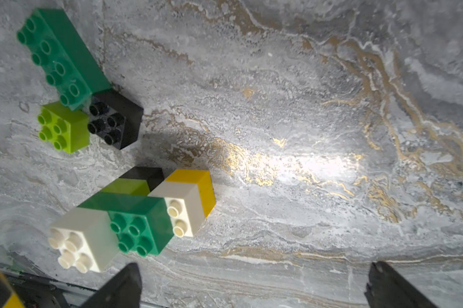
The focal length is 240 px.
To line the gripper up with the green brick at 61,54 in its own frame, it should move 148 millimeters to the left and 62 millimeters up.
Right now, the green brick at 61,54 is 201 millimeters from the gripper tips.
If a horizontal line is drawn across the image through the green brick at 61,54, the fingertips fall below it.
